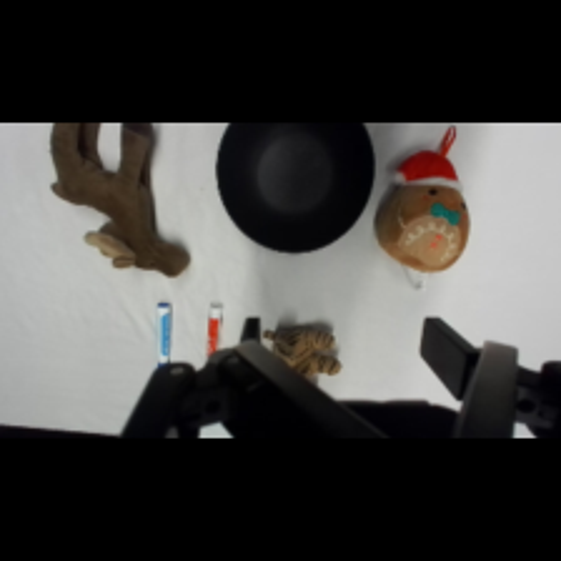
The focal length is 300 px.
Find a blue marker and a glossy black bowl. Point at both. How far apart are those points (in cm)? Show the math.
Blue marker: at (164, 329), depth: about 45.3 cm
Glossy black bowl: at (296, 184), depth: about 39.0 cm
Offset in the image plane: about 27.7 cm
Depth offset = 45.3 - 39.0 = 6.3 cm
Straight-line distance = sqrt(offset in the image plane^2 + depth offset^2) = sqrt(27.7^2 + 6.3^2) = 28.4 cm
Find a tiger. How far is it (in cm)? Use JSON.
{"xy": [304, 346], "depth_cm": 43.7}
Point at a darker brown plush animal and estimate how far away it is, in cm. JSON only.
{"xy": [118, 201], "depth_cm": 35.7}
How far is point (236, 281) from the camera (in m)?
0.438
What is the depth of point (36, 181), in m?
0.398
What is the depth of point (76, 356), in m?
0.481
